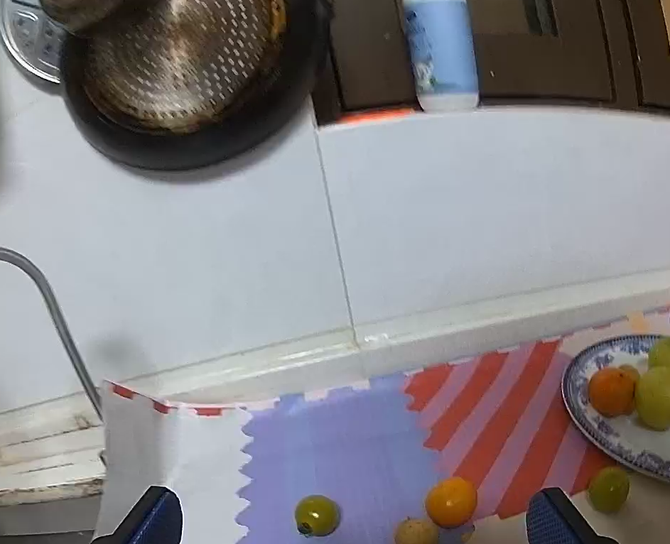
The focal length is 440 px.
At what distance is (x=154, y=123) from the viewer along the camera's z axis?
305mm

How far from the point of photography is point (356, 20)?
0.394m

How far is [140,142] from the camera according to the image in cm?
31.5

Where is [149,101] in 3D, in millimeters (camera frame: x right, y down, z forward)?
(-139, -137, 296)

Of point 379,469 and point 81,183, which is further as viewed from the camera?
point 81,183

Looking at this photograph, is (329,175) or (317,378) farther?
(317,378)

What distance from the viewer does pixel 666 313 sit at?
41.5 cm

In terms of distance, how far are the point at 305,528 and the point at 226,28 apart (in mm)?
353

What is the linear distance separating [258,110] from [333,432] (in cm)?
27.2

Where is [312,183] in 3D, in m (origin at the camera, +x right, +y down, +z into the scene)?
(-0.020, -0.076, 0.370)

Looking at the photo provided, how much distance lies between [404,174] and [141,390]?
325 millimetres

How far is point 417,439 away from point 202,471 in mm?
186

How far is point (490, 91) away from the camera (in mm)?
424

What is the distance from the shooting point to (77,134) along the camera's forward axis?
0.331 metres

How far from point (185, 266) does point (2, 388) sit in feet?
0.916

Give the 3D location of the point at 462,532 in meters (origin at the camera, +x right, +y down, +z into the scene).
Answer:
(0.080, 0.159, 0.228)

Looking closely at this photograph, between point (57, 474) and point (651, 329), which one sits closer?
point (57, 474)

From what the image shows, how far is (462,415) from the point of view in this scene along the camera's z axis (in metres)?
0.341

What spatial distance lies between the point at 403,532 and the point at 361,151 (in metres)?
0.295

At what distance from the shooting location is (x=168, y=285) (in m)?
0.381

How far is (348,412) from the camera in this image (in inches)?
14.76
